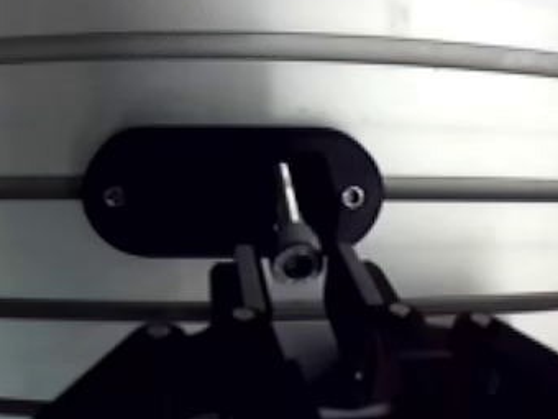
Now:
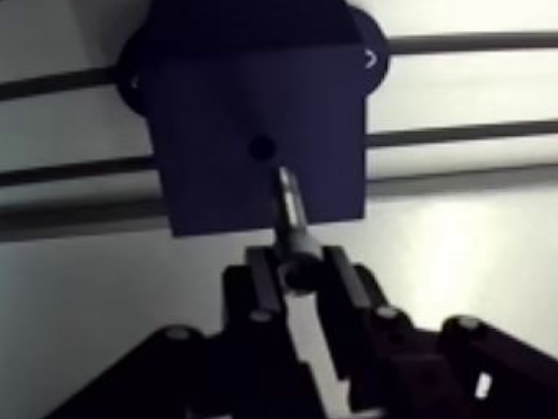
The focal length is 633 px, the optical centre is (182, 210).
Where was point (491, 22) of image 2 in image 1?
out of view
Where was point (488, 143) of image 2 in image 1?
out of view
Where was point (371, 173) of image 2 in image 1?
out of view
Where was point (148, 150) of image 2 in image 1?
out of view
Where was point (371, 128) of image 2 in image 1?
out of view
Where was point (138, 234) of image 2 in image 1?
out of view
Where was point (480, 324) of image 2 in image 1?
on the gripper
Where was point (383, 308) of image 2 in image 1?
on the gripper
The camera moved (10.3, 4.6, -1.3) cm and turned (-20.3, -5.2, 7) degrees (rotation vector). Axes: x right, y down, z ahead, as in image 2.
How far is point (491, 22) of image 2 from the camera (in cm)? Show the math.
Same point in image 1: out of view, so can't triangulate
Depth ≈ 24.8 cm
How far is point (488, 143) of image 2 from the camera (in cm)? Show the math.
Same point in image 1: out of view, so can't triangulate
Depth ≈ 29.1 cm
